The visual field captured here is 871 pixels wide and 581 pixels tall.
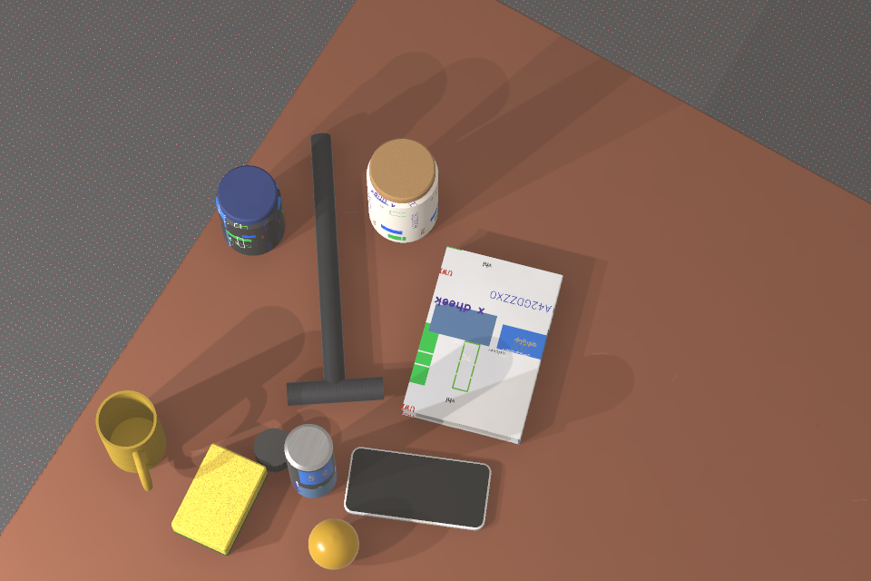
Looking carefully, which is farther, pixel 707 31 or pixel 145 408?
pixel 707 31

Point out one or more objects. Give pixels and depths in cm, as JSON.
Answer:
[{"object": "book", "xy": [482, 345], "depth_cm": 280.1}, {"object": "mug", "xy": [132, 433], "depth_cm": 278.6}]

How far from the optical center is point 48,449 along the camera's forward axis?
3.67 meters

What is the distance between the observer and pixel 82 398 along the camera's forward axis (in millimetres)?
3696

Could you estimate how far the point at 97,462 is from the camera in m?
2.78

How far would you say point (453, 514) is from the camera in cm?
275.3

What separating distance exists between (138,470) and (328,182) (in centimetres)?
42.1

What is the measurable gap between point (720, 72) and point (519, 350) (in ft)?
3.93

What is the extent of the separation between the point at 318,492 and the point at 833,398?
601 millimetres

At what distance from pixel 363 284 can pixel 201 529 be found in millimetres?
348

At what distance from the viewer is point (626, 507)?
276.5cm

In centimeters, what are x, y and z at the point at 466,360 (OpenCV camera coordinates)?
(3.6, 8.0, 279.5)

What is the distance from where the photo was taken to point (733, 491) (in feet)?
9.09

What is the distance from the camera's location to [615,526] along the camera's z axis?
2.76 metres

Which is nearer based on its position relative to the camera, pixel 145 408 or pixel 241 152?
pixel 145 408

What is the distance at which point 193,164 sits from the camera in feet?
12.52

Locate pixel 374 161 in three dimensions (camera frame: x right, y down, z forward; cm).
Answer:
(-6.9, -14.5, 274.2)
